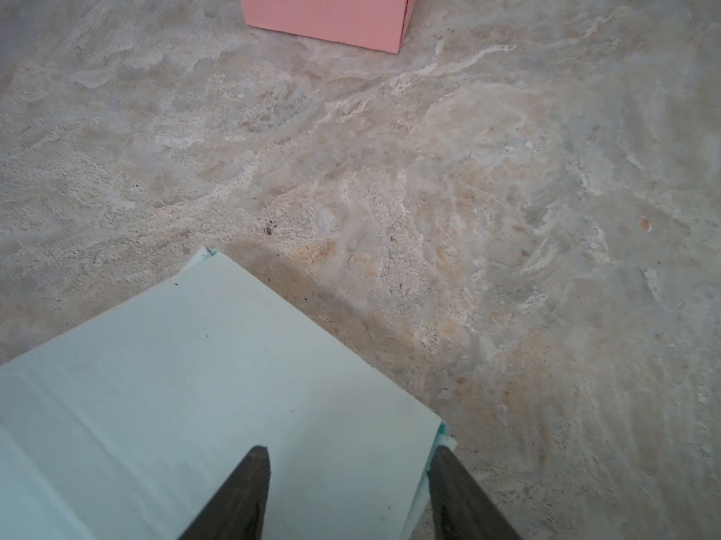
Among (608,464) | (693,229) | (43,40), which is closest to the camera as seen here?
(608,464)

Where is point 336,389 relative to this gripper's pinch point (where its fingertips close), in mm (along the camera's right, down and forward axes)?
(-5, -4, 47)

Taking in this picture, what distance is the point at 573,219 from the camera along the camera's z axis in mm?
226

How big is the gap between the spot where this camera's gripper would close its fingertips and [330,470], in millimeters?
35

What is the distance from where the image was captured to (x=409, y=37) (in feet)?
0.974

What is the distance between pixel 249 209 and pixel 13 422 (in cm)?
16.2

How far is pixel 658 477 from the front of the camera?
16.6 cm

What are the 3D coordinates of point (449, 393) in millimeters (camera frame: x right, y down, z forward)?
(52, 70, 180)

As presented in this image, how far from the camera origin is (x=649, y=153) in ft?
0.817

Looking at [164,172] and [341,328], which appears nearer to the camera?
[341,328]

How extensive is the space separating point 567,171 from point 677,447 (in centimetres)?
17.5

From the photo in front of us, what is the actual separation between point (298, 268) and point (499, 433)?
0.506 feet

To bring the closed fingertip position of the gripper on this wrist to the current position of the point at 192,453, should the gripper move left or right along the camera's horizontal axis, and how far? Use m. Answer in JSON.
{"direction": "left", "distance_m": 0.061}

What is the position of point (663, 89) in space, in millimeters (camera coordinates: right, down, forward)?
(245, -136, 274)

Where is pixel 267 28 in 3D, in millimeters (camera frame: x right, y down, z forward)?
(-89, -213, 298)

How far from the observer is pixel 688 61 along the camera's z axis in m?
0.286

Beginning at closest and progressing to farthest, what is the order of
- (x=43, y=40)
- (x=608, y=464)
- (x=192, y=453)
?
(x=192, y=453)
(x=608, y=464)
(x=43, y=40)

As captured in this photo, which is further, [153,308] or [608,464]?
[608,464]

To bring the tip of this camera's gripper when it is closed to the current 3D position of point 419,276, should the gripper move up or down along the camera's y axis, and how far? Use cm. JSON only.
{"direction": "up", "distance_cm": 5.2}

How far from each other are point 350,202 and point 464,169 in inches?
3.58

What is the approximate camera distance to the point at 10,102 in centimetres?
26.6

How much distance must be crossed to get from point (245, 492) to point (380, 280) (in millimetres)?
149

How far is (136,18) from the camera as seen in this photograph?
12.15 inches

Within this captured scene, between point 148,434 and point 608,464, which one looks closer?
point 148,434

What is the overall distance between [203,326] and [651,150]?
13.14 inches

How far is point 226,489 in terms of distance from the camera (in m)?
0.069

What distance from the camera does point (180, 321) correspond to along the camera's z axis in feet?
0.476
